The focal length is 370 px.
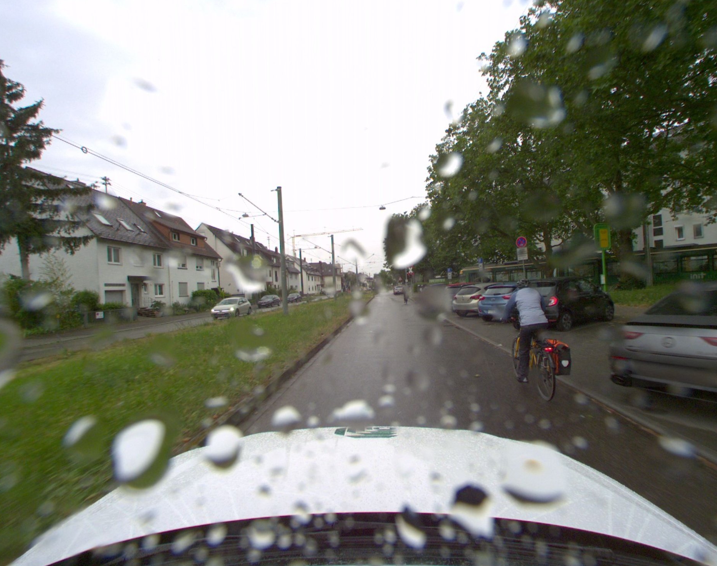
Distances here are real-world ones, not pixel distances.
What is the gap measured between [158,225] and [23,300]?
19056mm

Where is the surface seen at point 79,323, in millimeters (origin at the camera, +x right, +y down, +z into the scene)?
(-16921, 2401, 22634)

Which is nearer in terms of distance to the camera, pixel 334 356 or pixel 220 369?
pixel 220 369

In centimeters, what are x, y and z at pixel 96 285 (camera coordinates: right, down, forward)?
(-1965, 17, 2807)

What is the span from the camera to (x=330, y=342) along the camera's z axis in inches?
428

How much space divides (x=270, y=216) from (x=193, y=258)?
26.1m

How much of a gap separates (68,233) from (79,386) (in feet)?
74.1

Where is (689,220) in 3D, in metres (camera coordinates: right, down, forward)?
(33.06, -6.15, 37.29)

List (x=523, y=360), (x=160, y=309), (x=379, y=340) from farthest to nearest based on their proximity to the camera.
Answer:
(x=160, y=309)
(x=379, y=340)
(x=523, y=360)

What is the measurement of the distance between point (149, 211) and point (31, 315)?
23830 millimetres

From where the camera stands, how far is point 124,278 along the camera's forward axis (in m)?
30.9

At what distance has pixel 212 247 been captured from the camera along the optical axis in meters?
56.1

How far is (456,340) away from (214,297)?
119 feet

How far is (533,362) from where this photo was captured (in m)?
5.29

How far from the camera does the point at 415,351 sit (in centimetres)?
891

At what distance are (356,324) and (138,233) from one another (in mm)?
27873

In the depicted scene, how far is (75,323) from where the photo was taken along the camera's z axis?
22.5m

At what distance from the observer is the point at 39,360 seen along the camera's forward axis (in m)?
9.80

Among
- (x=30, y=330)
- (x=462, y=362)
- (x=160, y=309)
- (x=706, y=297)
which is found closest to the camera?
(x=706, y=297)

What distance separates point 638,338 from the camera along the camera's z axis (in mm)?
4362

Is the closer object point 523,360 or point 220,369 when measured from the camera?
point 523,360

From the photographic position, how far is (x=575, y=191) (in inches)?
773

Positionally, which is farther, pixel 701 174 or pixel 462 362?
pixel 701 174
